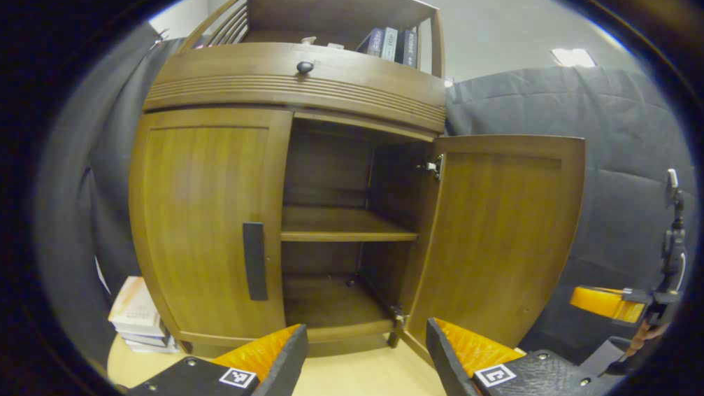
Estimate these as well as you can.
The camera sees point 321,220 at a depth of 531 mm.
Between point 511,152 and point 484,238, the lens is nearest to point 511,152.
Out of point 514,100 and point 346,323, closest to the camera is point 346,323.
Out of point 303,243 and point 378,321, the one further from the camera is point 303,243.
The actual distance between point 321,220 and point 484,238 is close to 362 mm.
